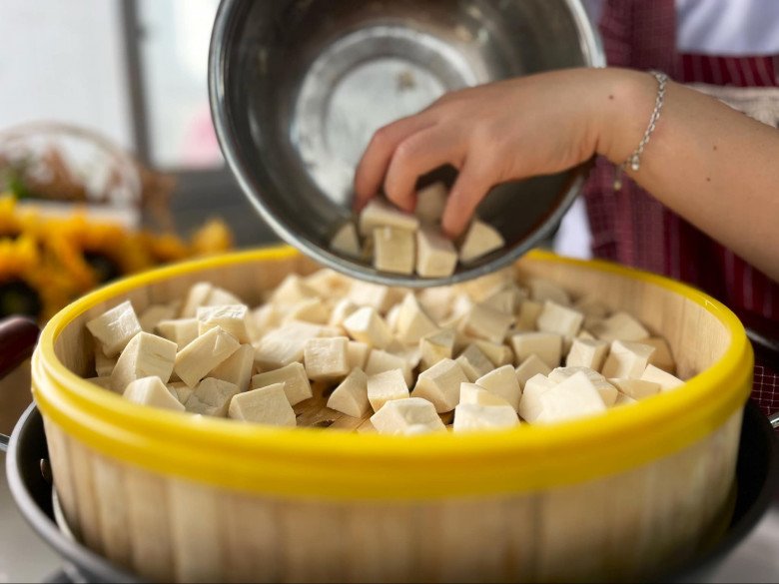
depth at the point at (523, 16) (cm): 66.2
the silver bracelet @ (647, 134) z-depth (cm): 57.3
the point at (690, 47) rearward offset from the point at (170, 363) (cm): 23.4
